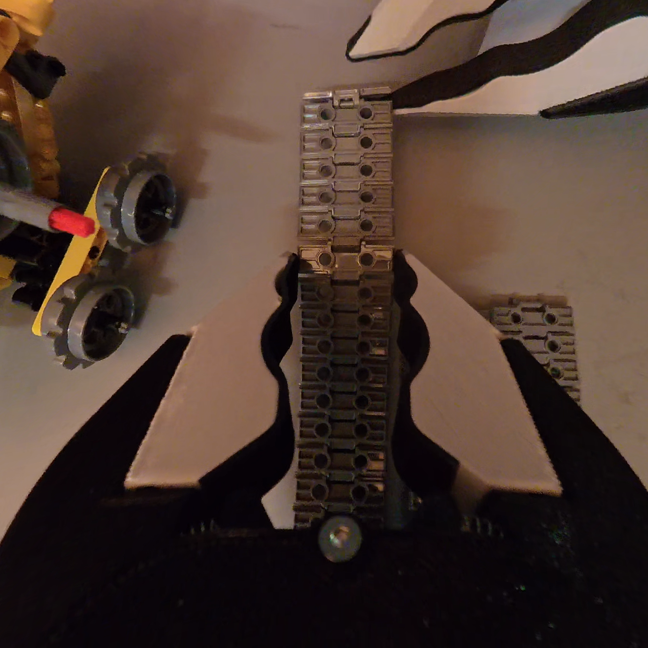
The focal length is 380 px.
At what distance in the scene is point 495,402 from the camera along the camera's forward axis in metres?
0.076

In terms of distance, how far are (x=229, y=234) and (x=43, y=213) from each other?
0.312 ft

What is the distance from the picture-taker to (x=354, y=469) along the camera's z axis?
5.90 inches

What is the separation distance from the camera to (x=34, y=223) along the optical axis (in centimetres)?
8.7

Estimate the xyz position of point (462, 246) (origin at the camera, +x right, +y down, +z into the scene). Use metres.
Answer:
(0.067, -0.038, 0.175)

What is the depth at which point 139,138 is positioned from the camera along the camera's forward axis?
0.182 m

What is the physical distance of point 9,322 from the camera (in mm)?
173

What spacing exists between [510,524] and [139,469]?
6.1 centimetres

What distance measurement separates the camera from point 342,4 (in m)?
0.189

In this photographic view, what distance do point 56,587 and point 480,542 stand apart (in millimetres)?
57

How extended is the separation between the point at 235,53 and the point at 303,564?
22.0 cm

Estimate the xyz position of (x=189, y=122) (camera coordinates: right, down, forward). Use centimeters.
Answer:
(-6.5, -10.0, 18.3)

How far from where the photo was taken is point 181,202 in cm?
17.8

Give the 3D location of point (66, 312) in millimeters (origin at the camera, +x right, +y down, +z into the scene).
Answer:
(-86, -5, 132)

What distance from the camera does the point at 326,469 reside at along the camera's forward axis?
14.9 cm

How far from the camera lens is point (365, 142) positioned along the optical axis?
150 millimetres
